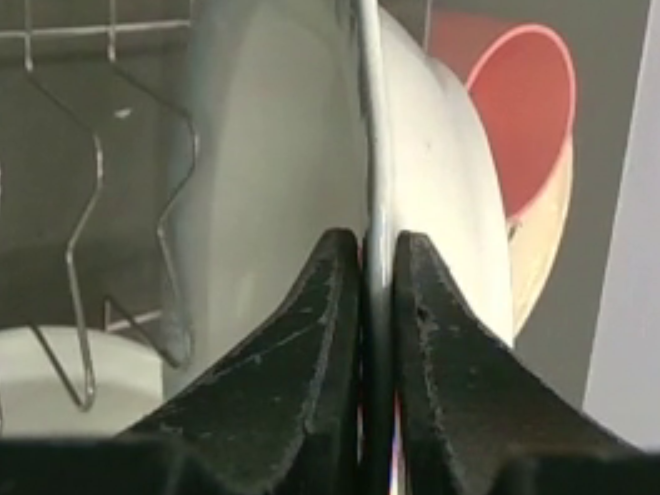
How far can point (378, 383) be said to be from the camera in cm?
9.3

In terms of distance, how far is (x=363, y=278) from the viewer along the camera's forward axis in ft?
0.42

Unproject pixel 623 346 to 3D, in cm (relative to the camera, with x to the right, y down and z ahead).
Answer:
(21.3, 7.1, 70.9)

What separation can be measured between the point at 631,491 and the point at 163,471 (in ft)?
0.05

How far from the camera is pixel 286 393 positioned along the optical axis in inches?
3.58

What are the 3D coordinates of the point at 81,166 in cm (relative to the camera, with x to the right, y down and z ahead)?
(-8.9, -3.0, 35.8)

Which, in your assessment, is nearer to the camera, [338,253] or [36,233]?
[338,253]

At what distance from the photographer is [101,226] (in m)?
0.37

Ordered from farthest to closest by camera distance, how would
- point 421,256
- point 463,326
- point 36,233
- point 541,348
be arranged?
point 541,348, point 36,233, point 421,256, point 463,326

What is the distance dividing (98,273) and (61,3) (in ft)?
0.34

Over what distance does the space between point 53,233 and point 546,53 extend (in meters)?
0.20

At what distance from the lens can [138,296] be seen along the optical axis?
1.301 feet

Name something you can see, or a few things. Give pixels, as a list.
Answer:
- white dish (263, 93)

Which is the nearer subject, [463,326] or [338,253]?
[463,326]

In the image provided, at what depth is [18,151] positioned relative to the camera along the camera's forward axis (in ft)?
1.11

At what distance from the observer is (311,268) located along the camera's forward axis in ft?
0.43

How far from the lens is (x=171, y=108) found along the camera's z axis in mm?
368

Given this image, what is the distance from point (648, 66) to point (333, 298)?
0.58 m
